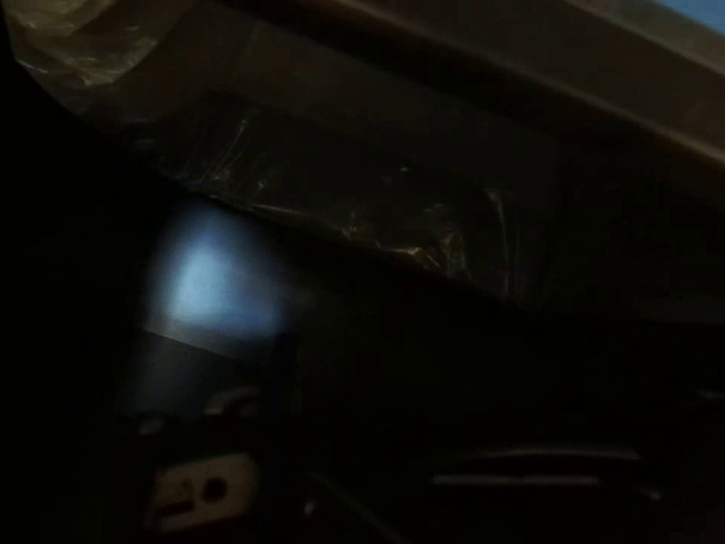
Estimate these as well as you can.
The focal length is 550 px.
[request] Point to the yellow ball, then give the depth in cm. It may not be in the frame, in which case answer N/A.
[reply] N/A
